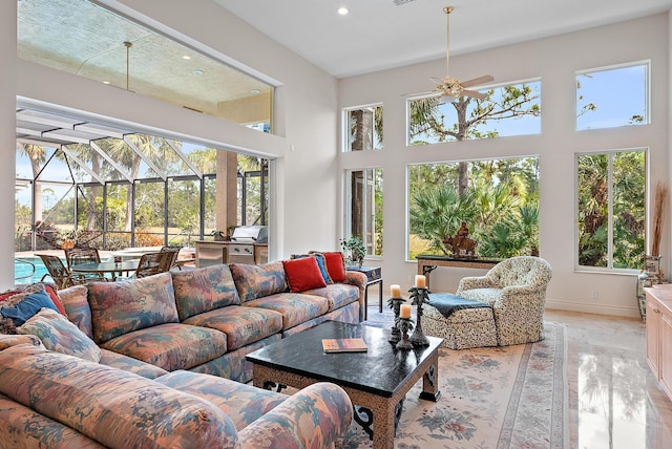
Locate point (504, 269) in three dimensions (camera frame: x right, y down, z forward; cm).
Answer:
(204, 54, 467)

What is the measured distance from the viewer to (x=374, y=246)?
7.25 metres

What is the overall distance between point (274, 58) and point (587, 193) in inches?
193

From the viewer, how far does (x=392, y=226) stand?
6.92 metres

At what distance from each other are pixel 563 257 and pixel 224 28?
552cm

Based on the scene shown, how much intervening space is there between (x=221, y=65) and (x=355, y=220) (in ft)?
11.9

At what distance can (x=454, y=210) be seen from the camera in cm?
630

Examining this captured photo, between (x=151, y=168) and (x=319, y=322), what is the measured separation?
3410mm

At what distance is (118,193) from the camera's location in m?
5.42

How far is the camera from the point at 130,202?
565 centimetres

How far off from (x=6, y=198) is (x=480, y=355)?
415cm

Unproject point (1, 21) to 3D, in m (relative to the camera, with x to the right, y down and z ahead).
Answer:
(-2.42, -1.47, 2.79)

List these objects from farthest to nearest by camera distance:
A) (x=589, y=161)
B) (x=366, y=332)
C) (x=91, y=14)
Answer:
(x=589, y=161), (x=91, y=14), (x=366, y=332)

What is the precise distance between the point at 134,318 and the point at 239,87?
360 centimetres

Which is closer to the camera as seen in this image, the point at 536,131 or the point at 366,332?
the point at 366,332

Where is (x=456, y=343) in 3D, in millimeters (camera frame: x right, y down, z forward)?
(1191, 1181, 3820)

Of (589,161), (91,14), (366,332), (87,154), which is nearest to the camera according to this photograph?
(366,332)

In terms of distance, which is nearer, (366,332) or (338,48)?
(366,332)

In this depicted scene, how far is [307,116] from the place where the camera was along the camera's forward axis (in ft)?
21.1

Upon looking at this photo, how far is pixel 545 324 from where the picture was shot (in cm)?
477

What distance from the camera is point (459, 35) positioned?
5512mm

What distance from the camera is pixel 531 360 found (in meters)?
3.56
